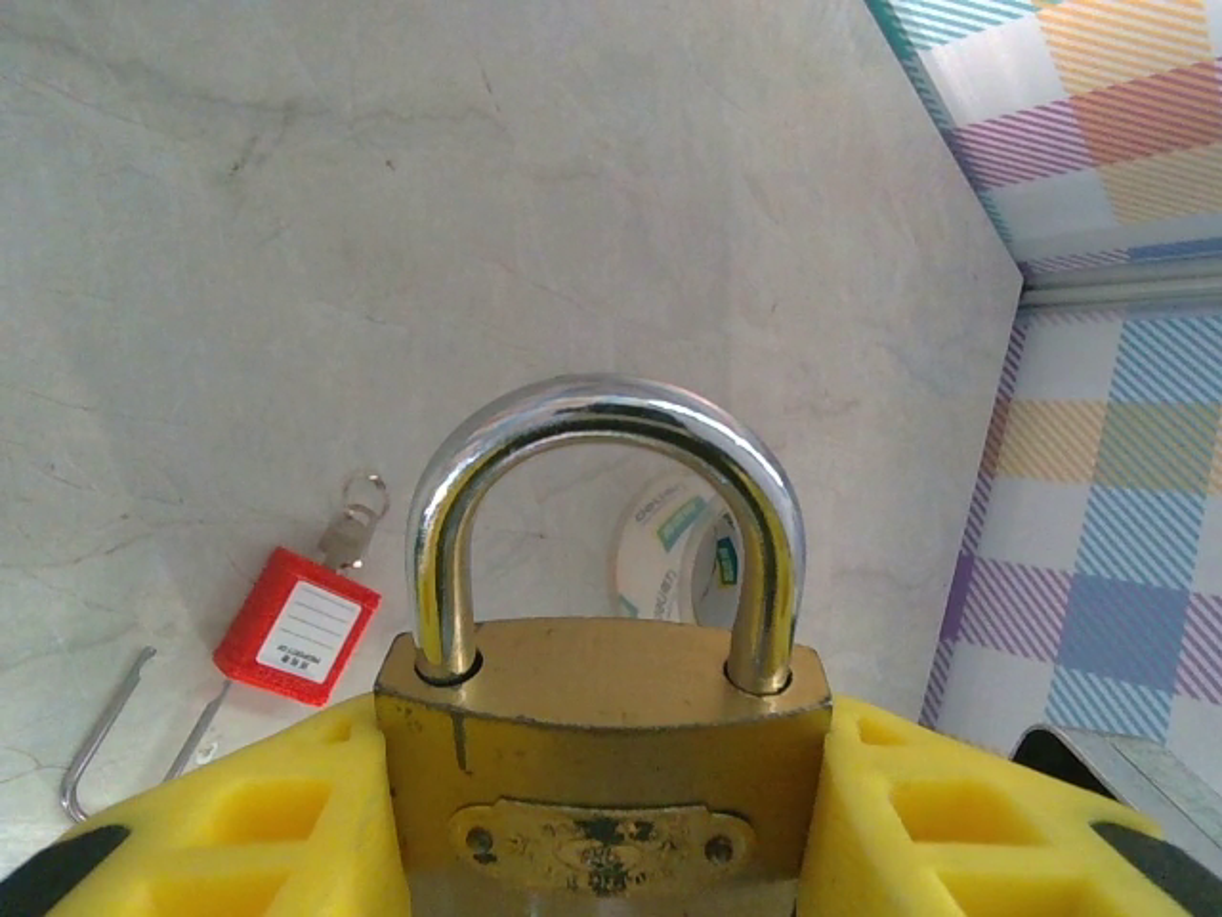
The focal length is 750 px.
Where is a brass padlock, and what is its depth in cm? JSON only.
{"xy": [583, 763], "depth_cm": 7.5}
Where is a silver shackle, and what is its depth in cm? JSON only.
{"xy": [673, 421], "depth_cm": 7.4}
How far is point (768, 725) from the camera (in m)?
0.077
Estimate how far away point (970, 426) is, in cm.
69.2
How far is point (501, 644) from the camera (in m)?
0.088
